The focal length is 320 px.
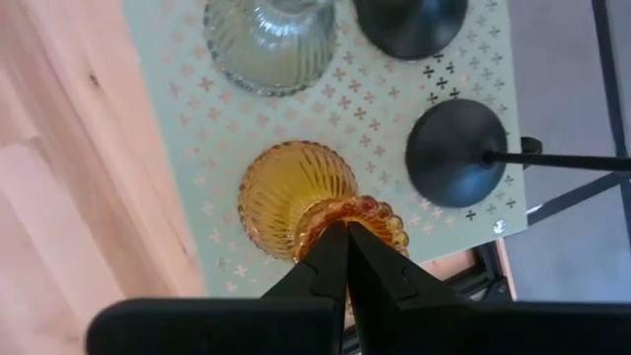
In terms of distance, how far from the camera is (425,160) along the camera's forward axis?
0.183 m

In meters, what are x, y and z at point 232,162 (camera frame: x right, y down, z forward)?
(-0.043, -0.009, 0.165)

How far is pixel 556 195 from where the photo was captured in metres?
1.401

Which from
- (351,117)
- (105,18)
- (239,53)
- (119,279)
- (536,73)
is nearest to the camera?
(239,53)

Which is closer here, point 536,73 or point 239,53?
point 239,53

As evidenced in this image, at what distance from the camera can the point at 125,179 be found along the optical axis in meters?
0.285

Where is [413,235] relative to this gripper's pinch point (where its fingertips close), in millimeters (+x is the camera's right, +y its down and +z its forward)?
(49, 16, 85)

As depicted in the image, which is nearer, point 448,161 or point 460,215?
point 448,161

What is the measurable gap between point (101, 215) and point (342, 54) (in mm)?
256

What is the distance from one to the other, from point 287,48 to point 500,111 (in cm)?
13.6

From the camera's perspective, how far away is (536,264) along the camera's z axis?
1417 millimetres

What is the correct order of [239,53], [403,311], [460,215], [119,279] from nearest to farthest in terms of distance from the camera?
[403,311] → [239,53] → [460,215] → [119,279]

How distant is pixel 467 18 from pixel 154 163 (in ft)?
0.880

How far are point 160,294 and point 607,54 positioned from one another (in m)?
1.883

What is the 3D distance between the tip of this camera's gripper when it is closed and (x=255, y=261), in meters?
0.083

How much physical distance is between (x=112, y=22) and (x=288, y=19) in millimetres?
204

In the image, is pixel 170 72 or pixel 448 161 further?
pixel 448 161

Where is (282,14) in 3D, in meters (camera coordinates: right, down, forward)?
(-0.015, -0.077, 0.149)

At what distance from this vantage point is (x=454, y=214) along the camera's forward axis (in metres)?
0.203

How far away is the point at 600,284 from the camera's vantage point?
152.1cm

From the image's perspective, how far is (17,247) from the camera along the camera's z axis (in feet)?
0.897

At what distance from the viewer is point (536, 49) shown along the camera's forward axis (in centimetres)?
130.8

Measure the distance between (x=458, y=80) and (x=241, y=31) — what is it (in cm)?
12.3

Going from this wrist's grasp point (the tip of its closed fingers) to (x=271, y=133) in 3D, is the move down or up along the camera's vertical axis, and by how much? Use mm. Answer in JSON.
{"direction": "up", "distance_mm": 42}

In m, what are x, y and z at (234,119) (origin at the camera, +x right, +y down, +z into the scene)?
(-0.041, -0.030, 0.162)

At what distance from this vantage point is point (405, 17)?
0.168 metres

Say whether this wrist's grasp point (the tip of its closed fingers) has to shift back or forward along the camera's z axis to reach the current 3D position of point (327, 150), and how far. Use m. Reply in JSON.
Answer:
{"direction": "forward", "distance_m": 0.056}
